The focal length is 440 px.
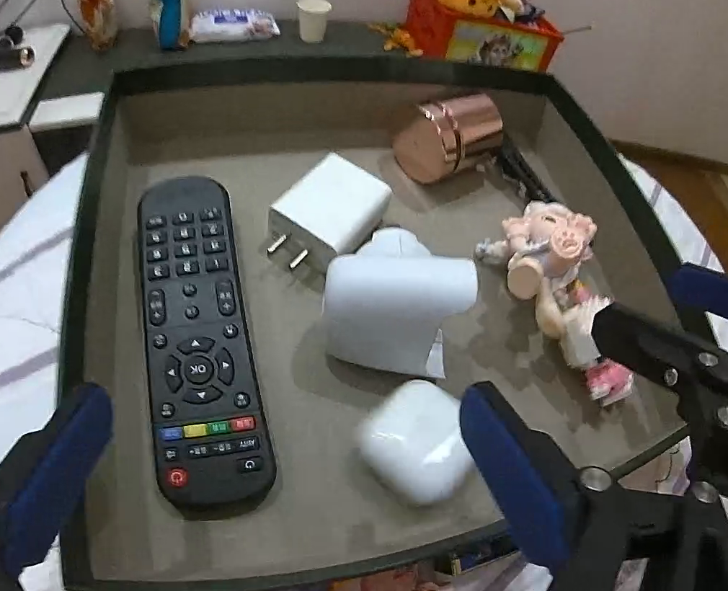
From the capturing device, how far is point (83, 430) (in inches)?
3.35

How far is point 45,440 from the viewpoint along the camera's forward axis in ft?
0.234

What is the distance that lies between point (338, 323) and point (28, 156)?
85.5 cm

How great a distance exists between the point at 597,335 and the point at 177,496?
0.528 ft

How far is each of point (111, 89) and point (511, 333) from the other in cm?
23.6

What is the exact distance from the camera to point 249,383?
165mm

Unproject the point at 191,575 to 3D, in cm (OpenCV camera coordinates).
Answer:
(-5.9, 10.8, 13.5)

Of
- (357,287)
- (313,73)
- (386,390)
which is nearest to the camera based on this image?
(357,287)

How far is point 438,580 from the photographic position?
149mm

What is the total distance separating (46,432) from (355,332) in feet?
0.366

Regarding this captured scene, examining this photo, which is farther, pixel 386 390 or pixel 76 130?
pixel 76 130

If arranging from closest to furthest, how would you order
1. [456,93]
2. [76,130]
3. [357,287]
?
[357,287] < [456,93] < [76,130]

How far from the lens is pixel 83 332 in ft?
0.438

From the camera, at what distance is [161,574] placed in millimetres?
132

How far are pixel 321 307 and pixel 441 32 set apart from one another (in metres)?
0.843

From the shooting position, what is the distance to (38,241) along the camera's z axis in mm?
187

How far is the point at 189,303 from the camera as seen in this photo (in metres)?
0.173

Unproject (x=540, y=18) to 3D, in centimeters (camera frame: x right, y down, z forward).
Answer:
(46.8, -65.1, 87.3)

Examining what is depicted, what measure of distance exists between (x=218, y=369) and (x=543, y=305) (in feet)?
0.455

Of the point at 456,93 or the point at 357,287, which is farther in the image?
the point at 456,93

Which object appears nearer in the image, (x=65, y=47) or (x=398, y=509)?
(x=398, y=509)

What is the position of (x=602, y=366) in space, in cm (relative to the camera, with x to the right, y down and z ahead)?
(11.6, 3.5, 18.9)

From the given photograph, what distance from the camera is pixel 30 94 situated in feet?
1.997
